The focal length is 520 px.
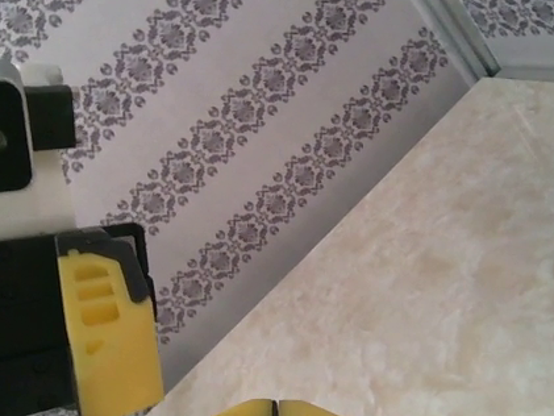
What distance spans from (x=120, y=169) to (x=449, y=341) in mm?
471

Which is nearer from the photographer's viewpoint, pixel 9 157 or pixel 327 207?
pixel 9 157

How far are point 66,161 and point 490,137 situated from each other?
541 millimetres

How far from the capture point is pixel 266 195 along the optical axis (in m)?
0.770

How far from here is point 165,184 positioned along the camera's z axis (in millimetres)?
726

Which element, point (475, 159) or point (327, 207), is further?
point (327, 207)

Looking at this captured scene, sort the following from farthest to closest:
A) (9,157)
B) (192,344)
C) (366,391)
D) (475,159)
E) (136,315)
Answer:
(192,344) > (475,159) > (366,391) > (9,157) > (136,315)

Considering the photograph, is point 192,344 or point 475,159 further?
point 192,344

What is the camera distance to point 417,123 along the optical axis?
797 millimetres

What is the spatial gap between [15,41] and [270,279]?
47.1 centimetres

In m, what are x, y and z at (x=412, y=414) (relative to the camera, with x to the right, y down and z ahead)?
(0.117, 0.178, 0.439)

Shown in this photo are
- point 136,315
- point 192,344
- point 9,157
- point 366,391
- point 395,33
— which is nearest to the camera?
point 136,315

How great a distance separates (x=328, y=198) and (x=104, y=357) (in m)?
0.673

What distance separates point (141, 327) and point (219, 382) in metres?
0.568

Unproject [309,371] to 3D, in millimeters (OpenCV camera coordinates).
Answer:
(37, 183, 570)

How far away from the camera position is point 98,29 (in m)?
0.649

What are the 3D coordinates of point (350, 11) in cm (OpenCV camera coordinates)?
(10.2, -27.1, 72.8)

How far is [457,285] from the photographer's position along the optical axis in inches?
20.02

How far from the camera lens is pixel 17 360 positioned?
189 millimetres

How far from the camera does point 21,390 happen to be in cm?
19.0

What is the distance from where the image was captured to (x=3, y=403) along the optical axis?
0.187m

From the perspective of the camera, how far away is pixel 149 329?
6.09 inches

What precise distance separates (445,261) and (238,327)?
33.1 centimetres
